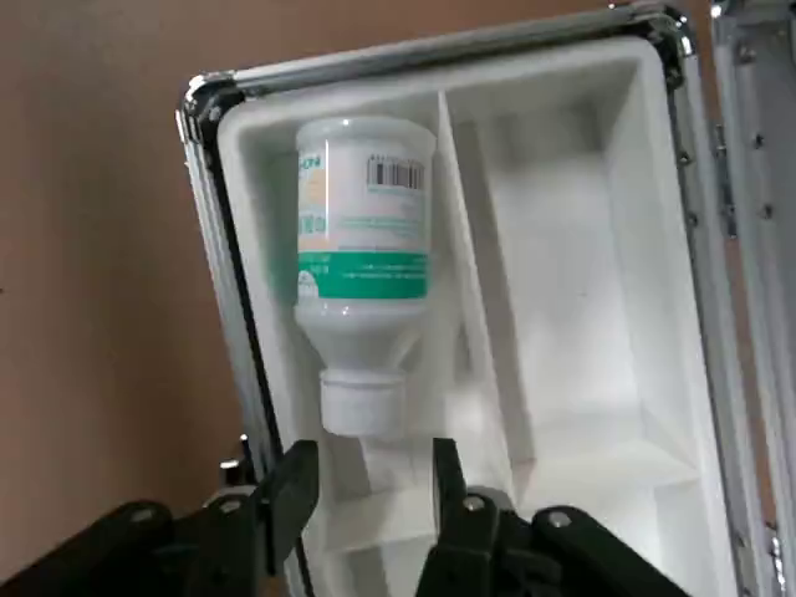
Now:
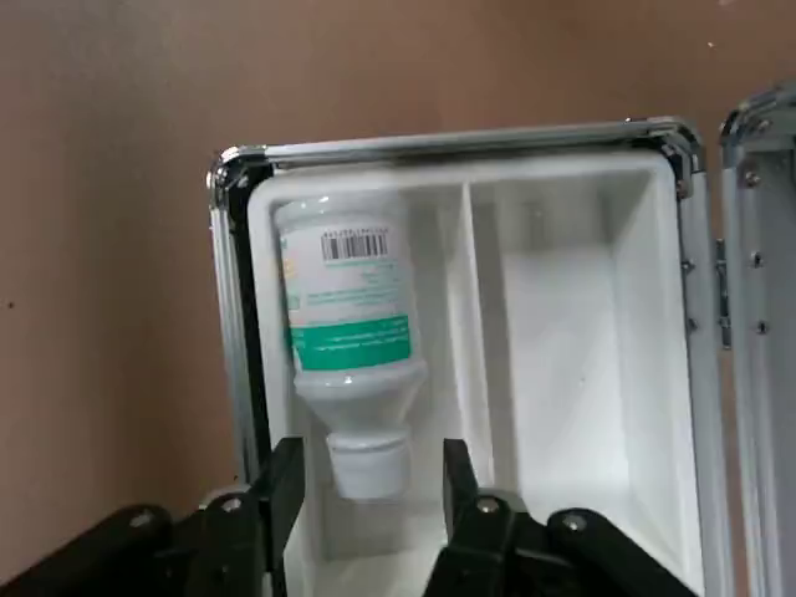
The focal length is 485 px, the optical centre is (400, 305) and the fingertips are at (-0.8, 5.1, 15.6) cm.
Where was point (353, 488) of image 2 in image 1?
[354, 424]
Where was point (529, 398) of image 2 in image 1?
[530, 322]
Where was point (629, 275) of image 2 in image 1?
[624, 178]
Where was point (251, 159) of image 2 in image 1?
[220, 87]
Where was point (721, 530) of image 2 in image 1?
[740, 430]
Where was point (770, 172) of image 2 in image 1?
[766, 46]
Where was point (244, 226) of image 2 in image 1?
[219, 161]
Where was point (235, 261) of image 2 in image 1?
[216, 199]
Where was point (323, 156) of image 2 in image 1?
[292, 76]
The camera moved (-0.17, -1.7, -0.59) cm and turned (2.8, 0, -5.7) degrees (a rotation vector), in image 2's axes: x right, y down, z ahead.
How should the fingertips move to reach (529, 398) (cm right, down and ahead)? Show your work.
Match in image 1: (530, 322)
Lens distortion: small
Corrected for the turn = (530, 322) rotated by (-2.8, 0, 5.7) degrees = (527, 359)
Parallax in y = 359 - 398 = -39 px
Pixels from centre = 359 - 305 = 54 px
Depth = (focal length * move down - pixels from centre * move ahead) / parallax = (485 * (-1.7) - 54 * (-0.59)) / (-39) = (-824.5 - (-31.86)) / (-39) = -792.64 / (-39) = 20.3 cm
Right of the camera = (x - centre x) * depth / focal length = (529 - 400) * 20.3 / 485 = 5.4 cm
Down from the camera = (y - centre y) * depth / focal length = (398 - 305) * 20.3 / 485 = 3.9 cm
From the fingertips = (right, down, depth) - fingertips = (5.4, 3.9, 20.3) - (-0.8, 5.1, 15.6) = (6.2, -1.2, 4.7) cm
Would closing now pinch that exact spot? no
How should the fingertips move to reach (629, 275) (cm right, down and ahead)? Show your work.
Match in image 1: (624, 178)
Lens distortion: small
Corrected for the turn = (624, 178) rotated by (-2.8, 0, 5.7) degrees = (632, 226)
Parallax in y = 226 - 275 = -49 px
Pixels from centre = 226 - 305 = -79 px
Depth = (focal length * move down - pixels from centre * move ahead) / parallax = (485 * (-1.7) - (-79) * (-0.59)) / (-49) = (-824.5 - 46.61) / (-49) = -871.11 / (-49) = 17.8 cm
Right of the camera = (x - centre x) * depth / focal length = (629 - 400) * 17.8 / 485 = 8.4 cm
Down from the camera = (y - centre y) * depth / focal length = (275 - 305) * 17.8 / 485 = -1.1 cm
From the fingertips = (right, down, depth) - fingertips = (8.4, -1.1, 17.8) - (-0.8, 5.1, 15.6) = (9.2, -6.2, 2.2) cm
Would closing now pinch that exact spot? no
